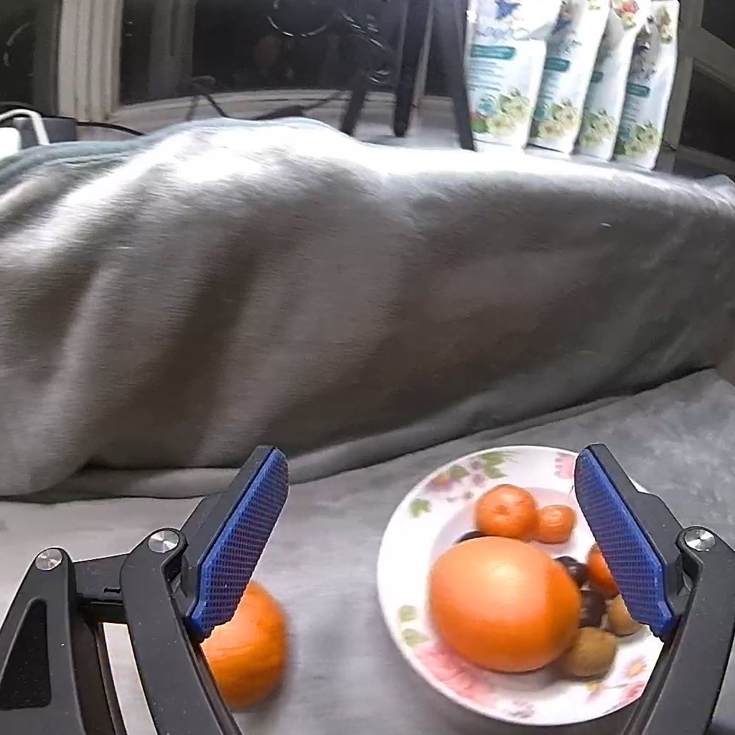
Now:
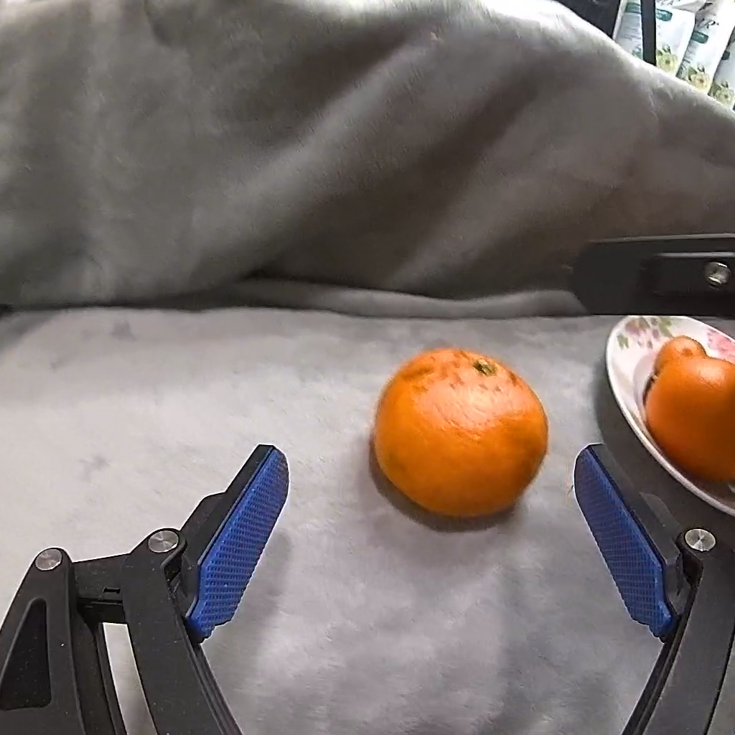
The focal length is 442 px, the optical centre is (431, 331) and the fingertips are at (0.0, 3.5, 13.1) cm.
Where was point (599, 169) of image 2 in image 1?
[357, 326]
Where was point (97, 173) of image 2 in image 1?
out of view
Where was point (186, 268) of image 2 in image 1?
[24, 478]
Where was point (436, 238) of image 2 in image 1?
[216, 421]
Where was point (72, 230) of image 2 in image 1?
out of view
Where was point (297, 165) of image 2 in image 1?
[59, 399]
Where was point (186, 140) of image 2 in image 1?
out of view
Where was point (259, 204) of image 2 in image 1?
[46, 434]
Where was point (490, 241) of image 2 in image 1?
[265, 417]
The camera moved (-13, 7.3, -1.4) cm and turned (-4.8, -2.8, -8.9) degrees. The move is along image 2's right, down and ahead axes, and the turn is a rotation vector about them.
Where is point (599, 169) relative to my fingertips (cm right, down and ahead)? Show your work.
Match in image 1: (357, 326)
Lens distortion: too large to triangulate
Estimated depth ~ 25.0 cm
Right of the camera ~ 10.6 cm
Down from the camera ~ -10.2 cm
Offset = (right, down, depth) - fingertips = (10.6, -10.2, 25.0) - (0.0, 3.5, 13.1) = (10.6, -13.7, 11.9) cm
Would closing now pinch that exact spot? no
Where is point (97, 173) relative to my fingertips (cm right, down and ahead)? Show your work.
Match in image 1: out of view, so can't triangulate
Estimated depth ~ 17.8 cm
Right of the camera ~ -18.1 cm
Down from the camera ~ -8.6 cm
Offset = (right, down, depth) - fingertips = (-18.1, -8.6, 17.8) - (0.0, 3.5, 13.1) = (-18.1, -12.1, 4.7) cm
Would closing now pinch that exact spot? no
